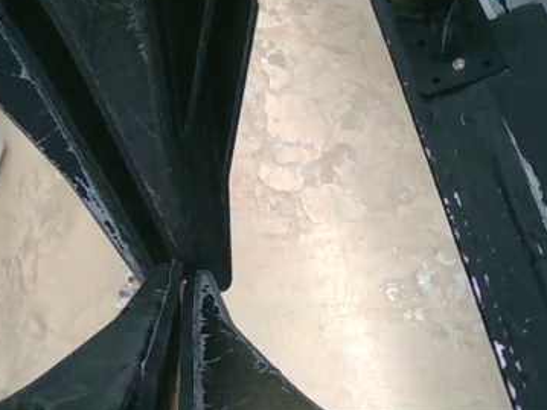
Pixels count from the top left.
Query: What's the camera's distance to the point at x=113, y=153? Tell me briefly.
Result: 14.1 cm.
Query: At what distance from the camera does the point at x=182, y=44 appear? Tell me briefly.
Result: About 13.9 cm from the camera.
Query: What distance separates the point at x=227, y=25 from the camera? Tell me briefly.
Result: Depth: 16.1 cm.
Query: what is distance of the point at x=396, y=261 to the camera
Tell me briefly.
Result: About 49.4 cm from the camera.
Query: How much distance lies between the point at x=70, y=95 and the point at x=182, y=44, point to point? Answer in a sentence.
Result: It's about 2.6 cm.
